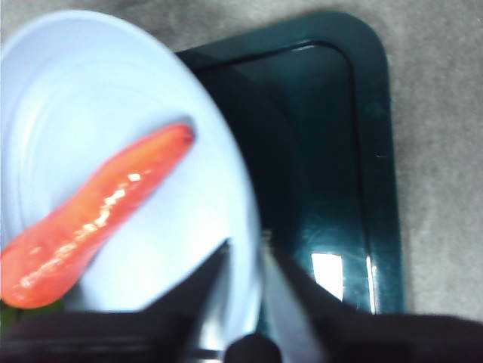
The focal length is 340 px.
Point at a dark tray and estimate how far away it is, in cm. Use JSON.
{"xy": [299, 88], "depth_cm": 14.8}
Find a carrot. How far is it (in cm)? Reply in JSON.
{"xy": [46, 259], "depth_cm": 17.6}
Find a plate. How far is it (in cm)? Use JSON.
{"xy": [91, 83], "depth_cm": 18.6}
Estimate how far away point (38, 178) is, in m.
0.220
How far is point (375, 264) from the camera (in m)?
0.144
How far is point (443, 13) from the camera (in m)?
0.127
